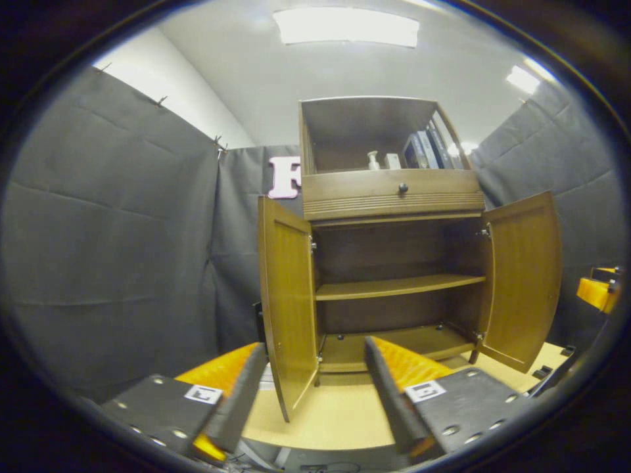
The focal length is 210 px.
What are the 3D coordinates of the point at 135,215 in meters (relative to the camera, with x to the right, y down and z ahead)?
(-0.779, -0.110, 0.659)

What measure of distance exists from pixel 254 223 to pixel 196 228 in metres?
0.348

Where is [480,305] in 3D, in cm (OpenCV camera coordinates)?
(56.7, 26.2, 51.8)

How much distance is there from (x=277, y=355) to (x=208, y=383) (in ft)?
0.888

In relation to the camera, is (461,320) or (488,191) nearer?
(461,320)

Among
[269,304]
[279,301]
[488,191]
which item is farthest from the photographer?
[488,191]

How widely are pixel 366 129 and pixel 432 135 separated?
0.349m

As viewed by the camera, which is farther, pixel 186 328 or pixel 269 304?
pixel 186 328

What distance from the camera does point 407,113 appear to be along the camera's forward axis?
77.7 centimetres

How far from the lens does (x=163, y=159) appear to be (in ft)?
2.727

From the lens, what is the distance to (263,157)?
137.5 centimetres

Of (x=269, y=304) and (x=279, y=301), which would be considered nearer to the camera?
(x=269, y=304)

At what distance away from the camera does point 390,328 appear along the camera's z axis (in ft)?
2.899

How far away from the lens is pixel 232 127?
2.247 m

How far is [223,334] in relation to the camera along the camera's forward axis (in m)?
1.001

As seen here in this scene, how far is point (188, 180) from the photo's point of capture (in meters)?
1.005

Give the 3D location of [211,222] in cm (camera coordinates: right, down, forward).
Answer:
(-61.4, -9.7, 113.3)

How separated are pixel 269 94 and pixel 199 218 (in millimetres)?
2112

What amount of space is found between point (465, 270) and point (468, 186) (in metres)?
0.360

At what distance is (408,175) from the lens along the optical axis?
59.3 cm

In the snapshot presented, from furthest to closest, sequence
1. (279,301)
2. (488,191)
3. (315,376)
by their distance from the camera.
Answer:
1. (488,191)
2. (315,376)
3. (279,301)

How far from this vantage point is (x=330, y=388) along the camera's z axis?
564 millimetres

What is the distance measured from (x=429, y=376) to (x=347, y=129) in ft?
3.707
